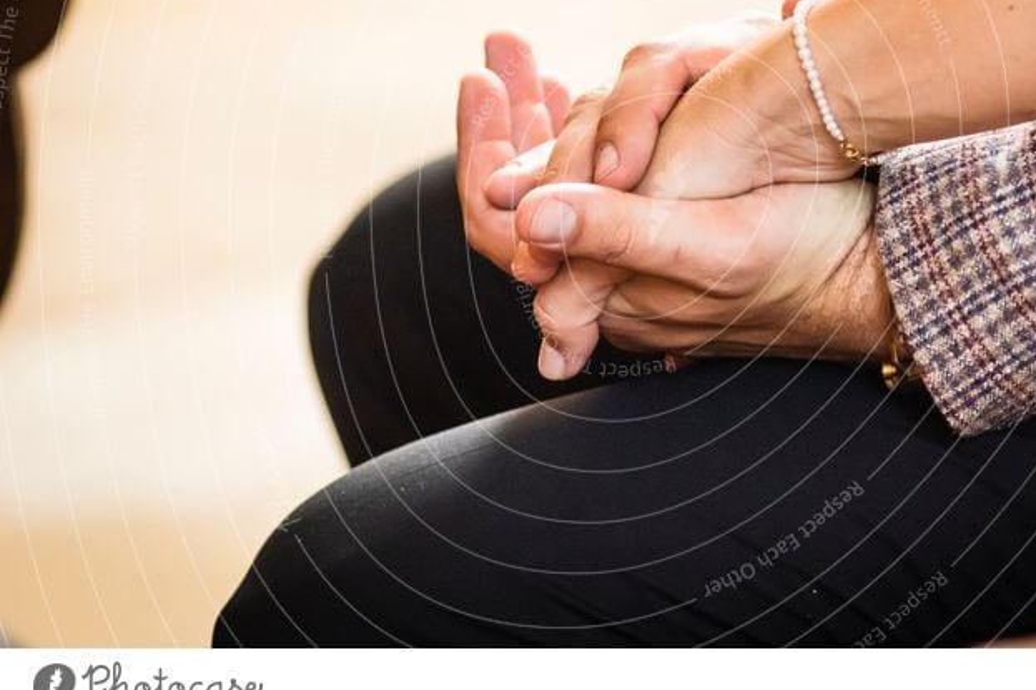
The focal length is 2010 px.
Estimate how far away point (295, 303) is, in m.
1.042
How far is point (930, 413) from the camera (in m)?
0.834
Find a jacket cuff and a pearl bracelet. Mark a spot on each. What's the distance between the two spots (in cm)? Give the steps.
Jacket cuff: pixel (993, 276), depth ≈ 80.3 cm
Pearl bracelet: pixel (817, 82), depth ≈ 82.3 cm
Offset in the image plane ≈ 10.5 cm
Depth offset = 82.3 − 80.3 = 2.0 cm
Distance = √(offset in the image plane² + depth offset²) = √(10.5² + 2.0²) = 10.7 cm
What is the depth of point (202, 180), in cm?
101.9
